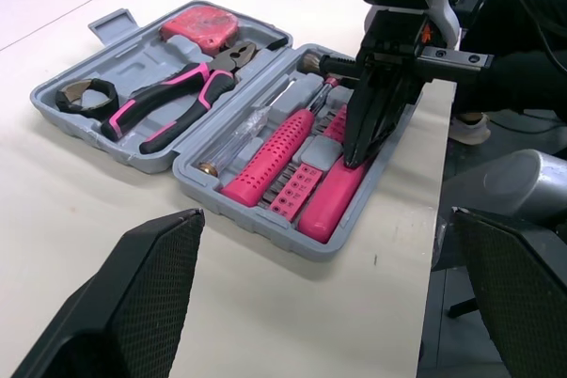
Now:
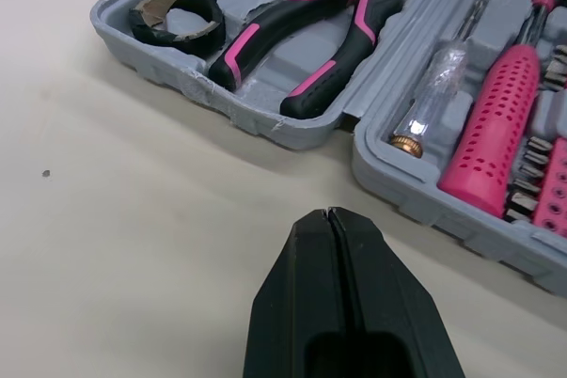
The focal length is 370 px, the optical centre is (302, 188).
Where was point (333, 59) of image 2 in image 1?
[176, 120]
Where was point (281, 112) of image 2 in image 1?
[140, 151]
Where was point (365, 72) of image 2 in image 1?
[192, 128]
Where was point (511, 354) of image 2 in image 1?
[246, 277]
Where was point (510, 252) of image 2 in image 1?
[250, 223]
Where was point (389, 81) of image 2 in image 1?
[207, 132]
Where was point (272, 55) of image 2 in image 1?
[146, 117]
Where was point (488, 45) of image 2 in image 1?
[281, 110]
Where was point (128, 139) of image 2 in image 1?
[48, 168]
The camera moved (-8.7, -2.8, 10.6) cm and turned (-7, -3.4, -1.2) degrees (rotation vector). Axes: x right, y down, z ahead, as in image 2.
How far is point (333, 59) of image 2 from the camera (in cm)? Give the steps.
Match in image 1: (176, 120)
Lens distortion: small
With the camera's turn undone = (176, 120) rotated by (7, 3.4, 1.2) degrees = (199, 71)
Parallax in x = 199 − 333 = -134 px
Pixels from centre = 199 − 302 = -103 px
Depth = (focal length × move right − pixels from centre × move ahead) / parallax = (370 × (-8.7) − (-103) × 10.6) / (-134) = (-3219 − (-1091.8)) / (-134) = -2127.2 / (-134) = 15.9 cm
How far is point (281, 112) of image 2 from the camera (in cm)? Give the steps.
Match in image 1: (140, 151)
Lens distortion: small
With the camera's turn undone = (140, 151) rotated by (7, 3.4, 1.2) degrees = (164, 103)
Parallax in x = 164 − 281 = -117 px
Pixels from centre = 164 − 302 = -138 px
Depth = (focal length × move right − pixels from centre × move ahead) / parallax = (370 × (-8.7) − (-138) × 10.6) / (-117) = (-3219 − (-1462.8)) / (-117) = -1756.2 / (-117) = 15.0 cm
